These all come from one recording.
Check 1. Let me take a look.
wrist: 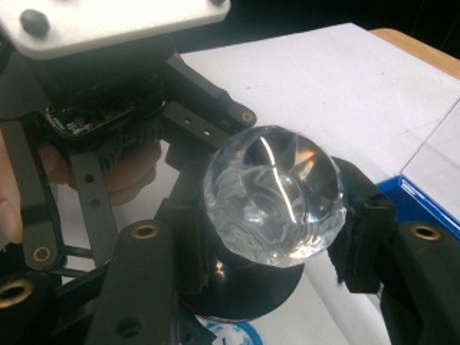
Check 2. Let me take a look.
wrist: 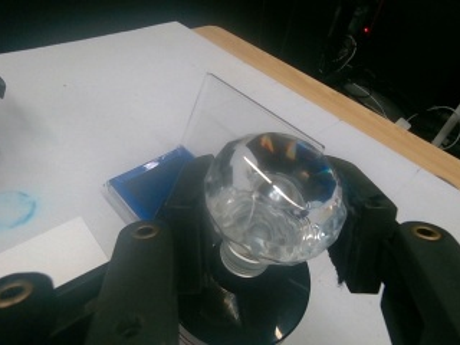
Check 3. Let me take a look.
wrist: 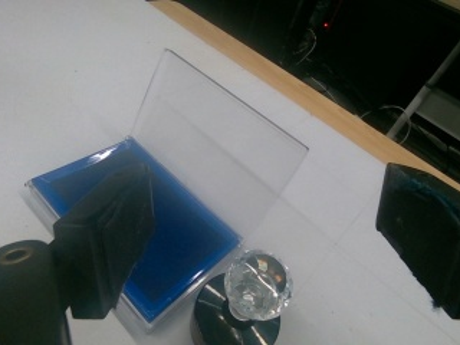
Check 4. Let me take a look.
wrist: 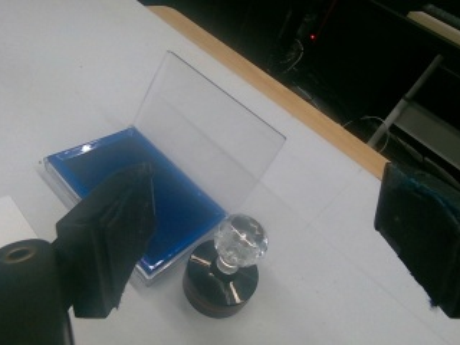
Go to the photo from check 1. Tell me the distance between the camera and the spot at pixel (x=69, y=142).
12.6 cm.
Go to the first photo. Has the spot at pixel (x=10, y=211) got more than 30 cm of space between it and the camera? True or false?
False.
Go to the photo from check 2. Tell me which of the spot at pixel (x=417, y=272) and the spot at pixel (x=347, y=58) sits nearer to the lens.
The spot at pixel (x=417, y=272).
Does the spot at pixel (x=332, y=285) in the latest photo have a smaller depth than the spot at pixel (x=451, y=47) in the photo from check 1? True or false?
True.
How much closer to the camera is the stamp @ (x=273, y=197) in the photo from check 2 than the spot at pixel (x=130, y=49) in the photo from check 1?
3.1 cm.
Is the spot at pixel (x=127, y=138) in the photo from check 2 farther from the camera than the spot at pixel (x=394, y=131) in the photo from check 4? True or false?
False.
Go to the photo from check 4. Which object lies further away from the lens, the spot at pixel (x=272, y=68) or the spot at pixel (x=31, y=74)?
The spot at pixel (x=272, y=68).
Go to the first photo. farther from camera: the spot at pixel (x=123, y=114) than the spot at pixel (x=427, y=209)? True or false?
False.
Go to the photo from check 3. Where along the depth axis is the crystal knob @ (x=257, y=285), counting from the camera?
14.7 cm.
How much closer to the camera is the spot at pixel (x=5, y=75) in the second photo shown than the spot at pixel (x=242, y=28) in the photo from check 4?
105.2 cm.
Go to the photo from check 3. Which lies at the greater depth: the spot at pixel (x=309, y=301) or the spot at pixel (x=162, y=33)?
The spot at pixel (x=162, y=33).
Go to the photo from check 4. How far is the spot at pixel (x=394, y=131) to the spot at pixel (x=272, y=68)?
74.2 cm.
